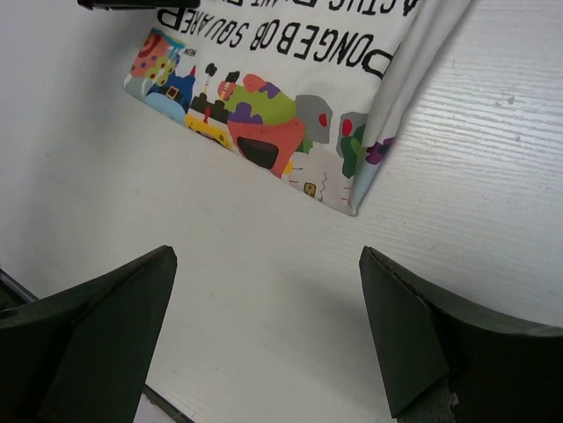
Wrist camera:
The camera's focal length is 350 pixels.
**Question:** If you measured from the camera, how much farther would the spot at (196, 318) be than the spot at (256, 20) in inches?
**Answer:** The spot at (196, 318) is 2.2 inches farther back.

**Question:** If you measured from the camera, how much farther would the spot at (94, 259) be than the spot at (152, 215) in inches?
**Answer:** The spot at (94, 259) is 2.3 inches farther back.

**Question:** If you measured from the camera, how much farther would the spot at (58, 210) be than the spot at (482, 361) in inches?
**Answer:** The spot at (58, 210) is 15.6 inches farther back.

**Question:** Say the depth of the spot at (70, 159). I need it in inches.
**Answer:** Close to 17.3 inches.

